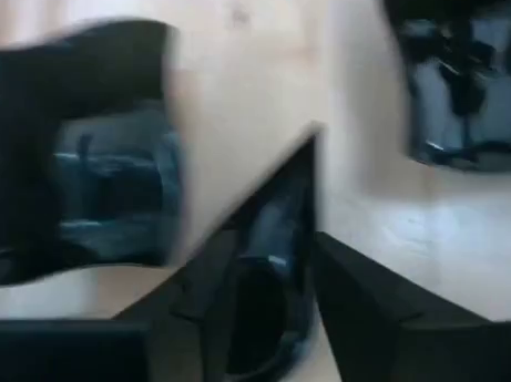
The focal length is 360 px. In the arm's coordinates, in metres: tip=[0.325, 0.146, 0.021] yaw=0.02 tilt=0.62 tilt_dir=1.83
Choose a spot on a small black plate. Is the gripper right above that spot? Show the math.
Small black plate: at (257, 281)
Spot straight below the gripper: (276, 248)
Offset right in the image ≈ -0.006 m
Offset up in the image ≈ -0.010 m
Image right, in the arm's axes = (cos(yaw), sin(yaw)) = (cos(0.02), sin(0.02)) = (1.000, 0.020)
Image up, in the arm's axes = (-sin(yaw), cos(yaw)) = (-0.020, 1.000)
Move = offset right × image right + offset up × image up = -0.006 × (1.000, 0.020) + (-0.010) × (-0.020, 1.000) = (-0.006, -0.010) m
Target = tip + move = (0.325, 0.146) + (-0.006, -0.010) = (0.319, 0.136) m
Distance to move = √((-0.006)² + (-0.010)²) = 0.012 m
Lined up (within 0.02 m)? 0.012 < 0.02, so yes
